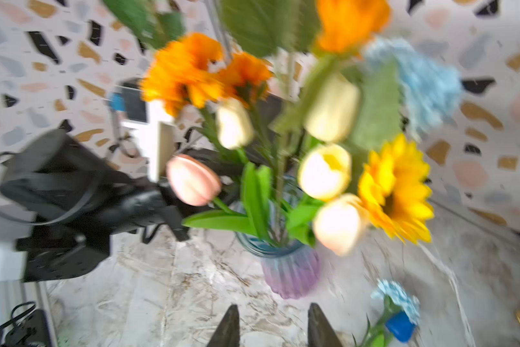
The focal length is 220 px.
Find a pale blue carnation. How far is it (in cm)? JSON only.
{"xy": [429, 81], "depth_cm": 13.0}
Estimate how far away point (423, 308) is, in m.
0.355
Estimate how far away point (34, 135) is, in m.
0.494
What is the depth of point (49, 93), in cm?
47.9
